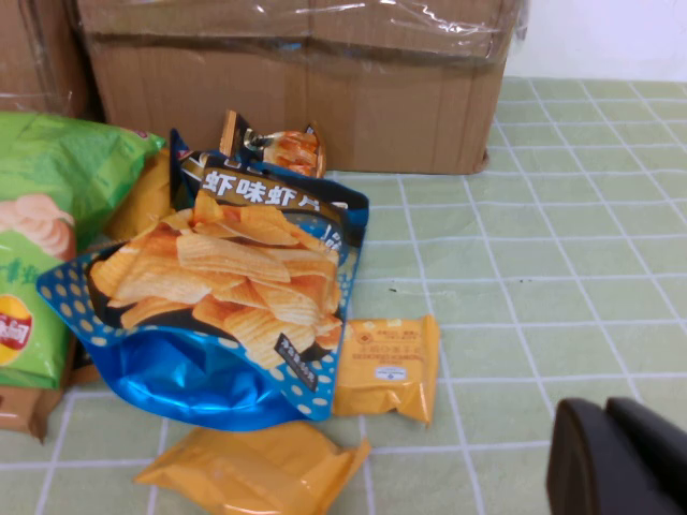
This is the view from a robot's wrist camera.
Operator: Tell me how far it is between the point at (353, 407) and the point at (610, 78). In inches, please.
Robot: around 18.6 inches
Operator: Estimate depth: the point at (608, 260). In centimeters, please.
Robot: around 42.6 centimeters
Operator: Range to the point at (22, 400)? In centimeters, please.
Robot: around 30.6 centimeters
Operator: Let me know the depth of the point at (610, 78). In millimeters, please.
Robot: around 629 millimeters
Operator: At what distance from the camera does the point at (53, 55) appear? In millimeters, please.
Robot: around 425 millimeters
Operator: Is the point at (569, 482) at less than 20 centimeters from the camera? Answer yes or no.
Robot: yes
